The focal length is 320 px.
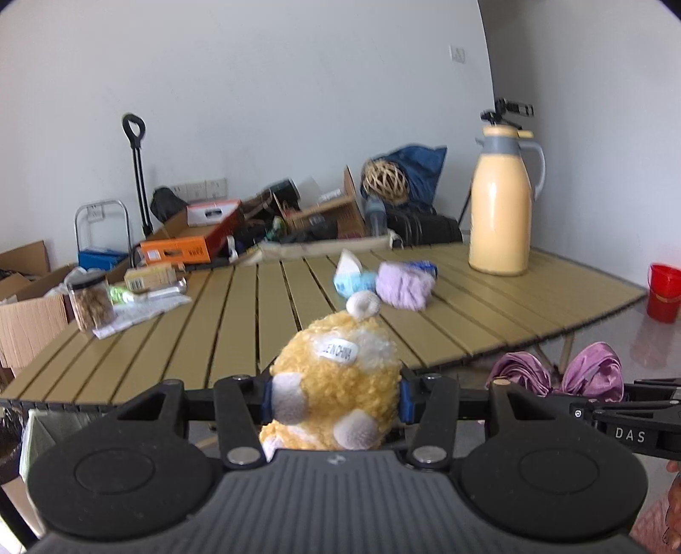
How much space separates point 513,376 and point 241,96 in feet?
4.530

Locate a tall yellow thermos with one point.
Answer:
[502,213]

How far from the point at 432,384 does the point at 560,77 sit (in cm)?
292.7

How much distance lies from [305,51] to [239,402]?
1.500 metres

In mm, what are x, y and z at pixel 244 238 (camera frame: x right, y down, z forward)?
(-283, -141, 934)

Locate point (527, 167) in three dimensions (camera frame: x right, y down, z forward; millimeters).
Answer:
(1673, -1031, 2305)

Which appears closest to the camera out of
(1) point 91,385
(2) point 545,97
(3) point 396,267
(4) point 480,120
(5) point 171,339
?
(1) point 91,385

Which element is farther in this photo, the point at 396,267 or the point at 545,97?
the point at 545,97

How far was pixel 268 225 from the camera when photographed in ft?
3.107

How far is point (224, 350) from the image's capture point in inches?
15.40

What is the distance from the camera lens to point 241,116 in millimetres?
1167

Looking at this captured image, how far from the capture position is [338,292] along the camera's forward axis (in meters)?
0.547

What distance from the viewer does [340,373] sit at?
0.366 feet

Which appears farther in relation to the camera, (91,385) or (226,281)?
(226,281)

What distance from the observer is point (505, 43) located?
2024 mm

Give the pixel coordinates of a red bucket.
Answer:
(664, 292)

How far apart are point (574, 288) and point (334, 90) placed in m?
1.219

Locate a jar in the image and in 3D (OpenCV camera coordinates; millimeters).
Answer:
(90, 301), at (-446, 31, 446)

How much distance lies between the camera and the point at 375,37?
117.3 centimetres

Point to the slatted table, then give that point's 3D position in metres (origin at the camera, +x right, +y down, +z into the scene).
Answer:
(238,324), at (-0.151, 0.060, 0.466)

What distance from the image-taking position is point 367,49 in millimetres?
1186
